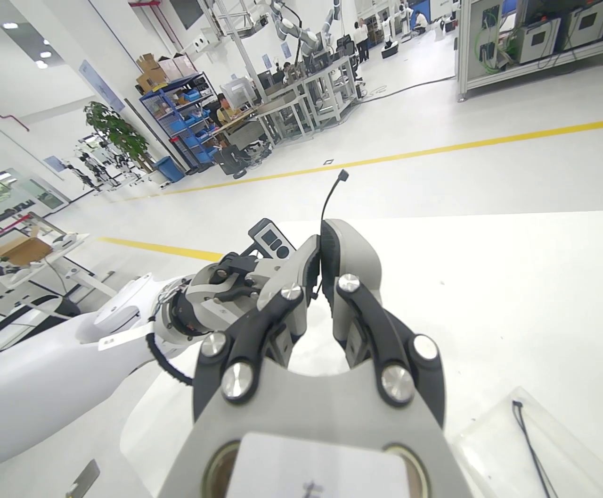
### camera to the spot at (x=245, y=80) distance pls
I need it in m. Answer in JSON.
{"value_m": 3.79}

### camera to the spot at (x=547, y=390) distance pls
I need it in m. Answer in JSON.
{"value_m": 0.24}

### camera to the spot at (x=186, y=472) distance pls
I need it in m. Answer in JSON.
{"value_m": 0.04}

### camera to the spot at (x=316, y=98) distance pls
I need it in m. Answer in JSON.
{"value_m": 3.75}

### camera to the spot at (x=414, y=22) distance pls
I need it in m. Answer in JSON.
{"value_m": 4.93}

